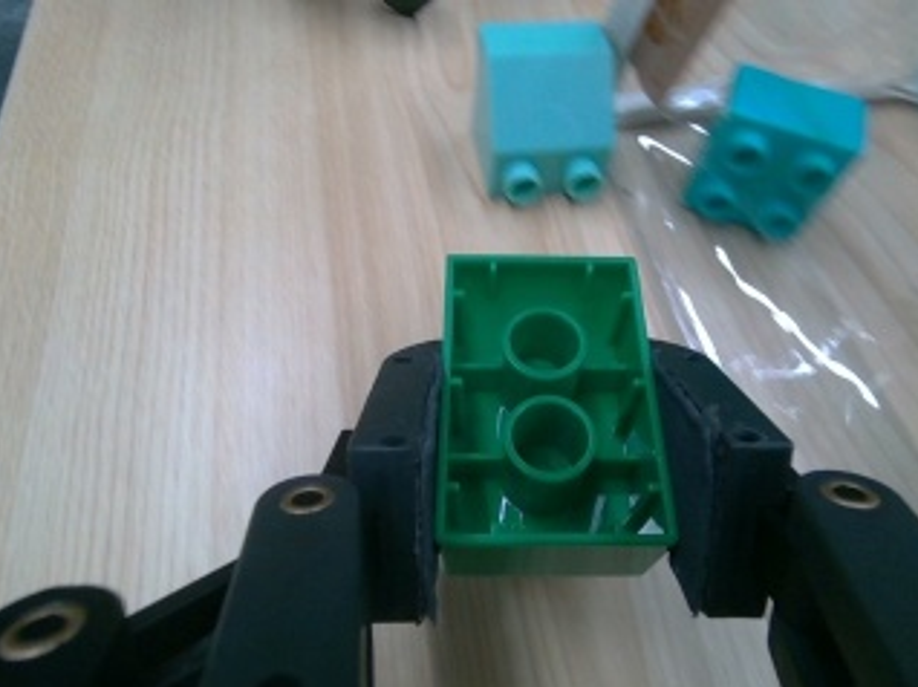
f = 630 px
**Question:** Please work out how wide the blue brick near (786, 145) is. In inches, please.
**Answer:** It measures about 1.2 inches.

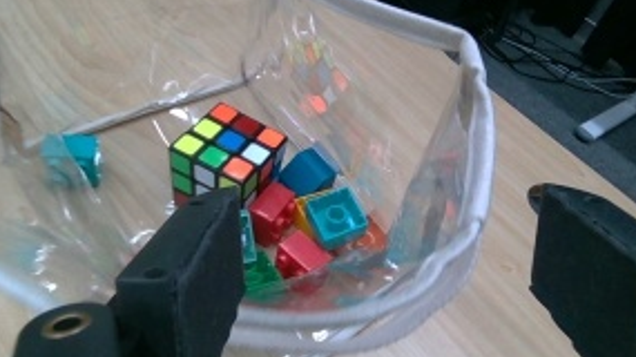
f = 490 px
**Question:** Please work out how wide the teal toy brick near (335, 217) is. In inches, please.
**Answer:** It measures about 1.4 inches.

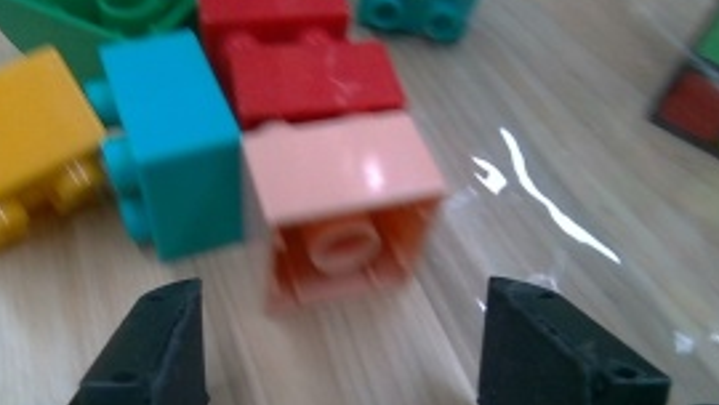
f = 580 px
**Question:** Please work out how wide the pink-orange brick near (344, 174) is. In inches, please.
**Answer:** It measures about 1.2 inches.

